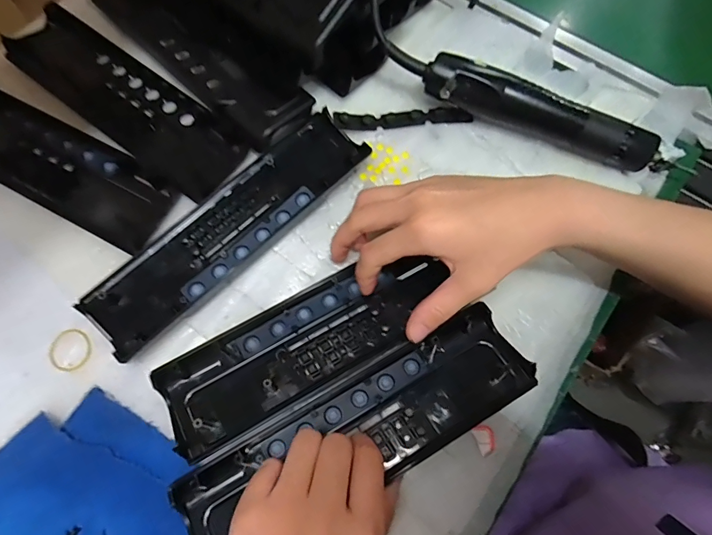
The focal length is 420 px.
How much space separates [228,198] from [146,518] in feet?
0.768

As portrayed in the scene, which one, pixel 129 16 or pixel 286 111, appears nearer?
pixel 286 111

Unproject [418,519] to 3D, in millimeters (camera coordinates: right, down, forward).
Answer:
(42, 169, 277)

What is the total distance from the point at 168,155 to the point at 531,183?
0.936 ft

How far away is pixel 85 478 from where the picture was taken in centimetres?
26.9

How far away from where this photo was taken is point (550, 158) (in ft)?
1.207

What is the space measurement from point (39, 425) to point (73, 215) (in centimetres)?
16.0

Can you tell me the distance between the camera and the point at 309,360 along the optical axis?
299mm

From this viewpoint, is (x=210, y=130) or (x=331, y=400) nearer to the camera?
(x=331, y=400)

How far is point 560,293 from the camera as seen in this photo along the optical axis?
33.3 centimetres

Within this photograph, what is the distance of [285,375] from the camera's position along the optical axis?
0.296m

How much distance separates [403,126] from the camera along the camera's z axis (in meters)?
0.373

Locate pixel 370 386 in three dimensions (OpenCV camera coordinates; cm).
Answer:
(1.0, 8.6, 29.8)

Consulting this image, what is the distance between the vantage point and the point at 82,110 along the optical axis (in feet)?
1.208

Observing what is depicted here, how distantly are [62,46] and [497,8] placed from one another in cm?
42.9

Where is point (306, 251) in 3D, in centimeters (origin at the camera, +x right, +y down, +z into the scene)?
(-4.0, -1.2, 33.6)

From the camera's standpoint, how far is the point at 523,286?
329 millimetres

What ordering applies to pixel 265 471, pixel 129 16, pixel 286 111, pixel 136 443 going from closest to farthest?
1. pixel 265 471
2. pixel 136 443
3. pixel 286 111
4. pixel 129 16

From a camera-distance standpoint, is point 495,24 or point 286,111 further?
point 495,24

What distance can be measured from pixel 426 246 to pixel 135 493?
250 millimetres

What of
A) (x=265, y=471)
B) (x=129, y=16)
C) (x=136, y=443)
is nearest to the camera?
(x=265, y=471)

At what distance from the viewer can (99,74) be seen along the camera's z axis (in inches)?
14.92

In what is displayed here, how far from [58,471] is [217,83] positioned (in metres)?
0.317
